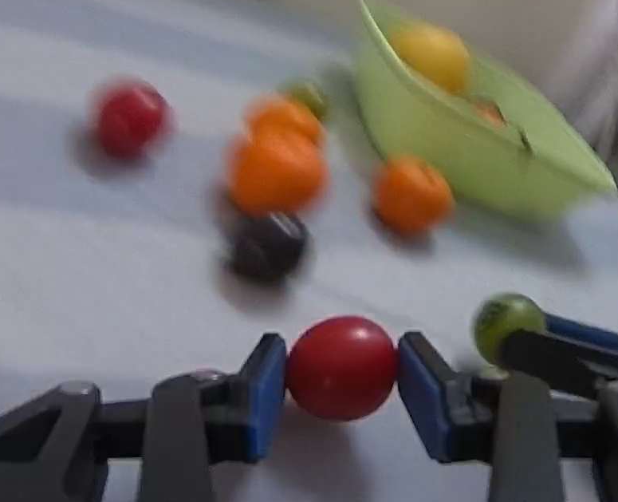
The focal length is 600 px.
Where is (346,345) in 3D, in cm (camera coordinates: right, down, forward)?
(0.9, 2.4, 14.5)

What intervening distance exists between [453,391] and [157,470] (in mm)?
60

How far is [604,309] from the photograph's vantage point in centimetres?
34.5

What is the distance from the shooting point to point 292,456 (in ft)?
0.551

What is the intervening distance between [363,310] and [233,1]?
332mm

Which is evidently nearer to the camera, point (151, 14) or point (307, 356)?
point (307, 356)

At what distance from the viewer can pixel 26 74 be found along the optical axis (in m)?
0.232

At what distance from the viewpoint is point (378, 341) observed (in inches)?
5.81

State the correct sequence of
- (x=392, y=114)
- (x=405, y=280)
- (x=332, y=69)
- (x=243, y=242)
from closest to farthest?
(x=243, y=242), (x=405, y=280), (x=392, y=114), (x=332, y=69)

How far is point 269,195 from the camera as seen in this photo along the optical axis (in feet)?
0.742

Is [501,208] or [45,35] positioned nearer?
[45,35]

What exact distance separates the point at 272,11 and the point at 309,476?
0.418m

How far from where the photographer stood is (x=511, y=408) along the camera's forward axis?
0.091m

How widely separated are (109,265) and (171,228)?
0.033 metres

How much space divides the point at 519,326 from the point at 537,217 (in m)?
0.210

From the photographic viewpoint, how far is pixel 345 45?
504 mm

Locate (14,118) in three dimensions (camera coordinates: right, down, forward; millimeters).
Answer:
(-116, -50, 208)

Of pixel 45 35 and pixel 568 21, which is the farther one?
pixel 568 21

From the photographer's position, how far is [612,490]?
0.077m

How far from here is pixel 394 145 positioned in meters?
0.340

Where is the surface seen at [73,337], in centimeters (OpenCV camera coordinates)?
(-6.7, 2.5, 15.8)

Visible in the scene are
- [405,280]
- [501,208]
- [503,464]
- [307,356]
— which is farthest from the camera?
[501,208]
